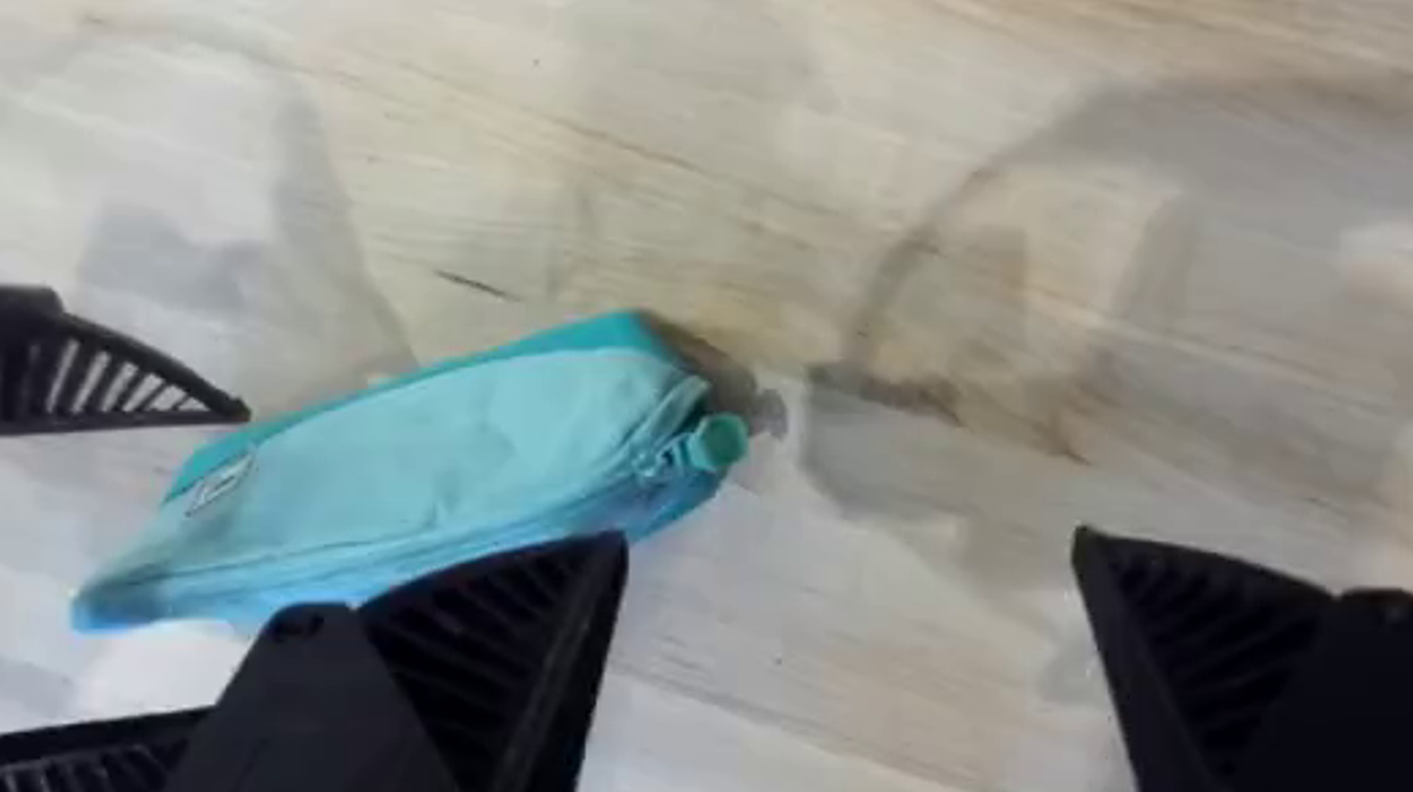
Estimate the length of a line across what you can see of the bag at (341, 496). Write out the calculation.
Real size ≈ 19.9 cm
Opposite edges: (134, 548), (705, 406)
Size in the image = √((705 − 134)² + (548 − 406)²) = 588 px
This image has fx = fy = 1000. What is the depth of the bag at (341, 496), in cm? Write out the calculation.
Distance = focal length × real size / size in the image = 1000 × 19.9 / 588 = 33.8 cm
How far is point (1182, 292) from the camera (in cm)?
33.3
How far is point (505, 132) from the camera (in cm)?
36.1
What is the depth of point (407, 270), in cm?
37.9
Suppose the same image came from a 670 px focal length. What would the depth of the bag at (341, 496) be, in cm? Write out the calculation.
Distance = focal length × real size / size in the image = 670 × 19.9 / 588 = 22.7 cm
